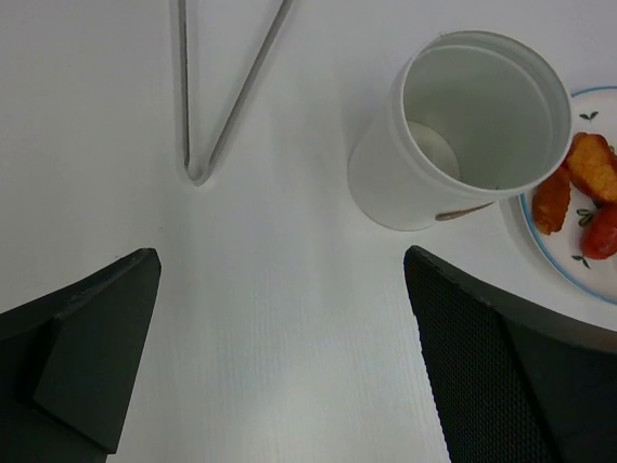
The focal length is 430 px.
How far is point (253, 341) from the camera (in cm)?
35.9
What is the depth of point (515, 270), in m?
0.378
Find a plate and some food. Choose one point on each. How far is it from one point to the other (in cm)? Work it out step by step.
Plate: at (593, 104), depth ≈ 39.9 cm
Food: at (599, 241), depth ≈ 35.6 cm
Offset in the image plane ≈ 12.9 cm
Depth offset = 39.9 - 35.6 = 4.3 cm
Straight-line distance = √(offset in the image plane² + depth offset²) = √(12.9² + 4.3²) = 13.6 cm
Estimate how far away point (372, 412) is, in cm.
35.1
